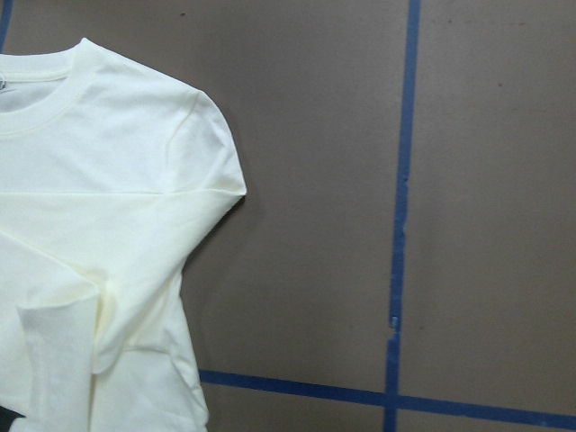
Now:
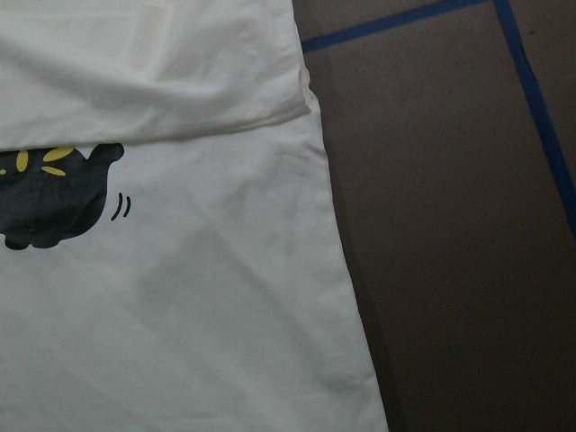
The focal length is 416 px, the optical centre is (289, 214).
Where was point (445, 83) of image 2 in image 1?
out of view
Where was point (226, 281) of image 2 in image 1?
out of view
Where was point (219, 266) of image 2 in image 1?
out of view
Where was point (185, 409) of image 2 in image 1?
out of view
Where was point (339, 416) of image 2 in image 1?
out of view
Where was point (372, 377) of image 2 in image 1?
out of view
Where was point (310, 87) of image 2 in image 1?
[207, 421]
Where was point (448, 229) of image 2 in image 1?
out of view
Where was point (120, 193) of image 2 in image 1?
out of view
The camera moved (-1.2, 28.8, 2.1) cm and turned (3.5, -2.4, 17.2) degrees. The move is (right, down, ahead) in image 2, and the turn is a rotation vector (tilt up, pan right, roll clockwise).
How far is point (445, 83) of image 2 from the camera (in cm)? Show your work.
In image 1: out of view, so can't triangulate
Depth by eye ≈ 28.1 cm
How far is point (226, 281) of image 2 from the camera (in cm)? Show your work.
In image 1: out of view, so can't triangulate
Depth by eye ≈ 28.4 cm
